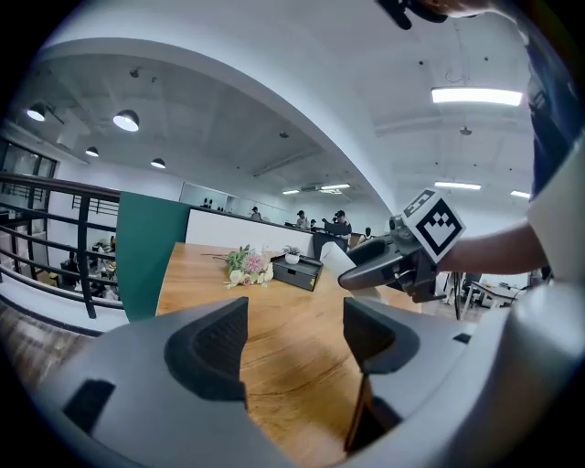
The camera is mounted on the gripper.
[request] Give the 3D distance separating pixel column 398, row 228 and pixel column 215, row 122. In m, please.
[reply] 4.474m
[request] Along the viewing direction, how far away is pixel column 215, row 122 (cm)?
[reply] 272.9cm
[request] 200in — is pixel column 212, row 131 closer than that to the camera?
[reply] yep
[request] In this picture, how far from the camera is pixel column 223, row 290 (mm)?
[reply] 359mm
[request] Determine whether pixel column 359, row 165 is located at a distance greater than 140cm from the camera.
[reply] yep
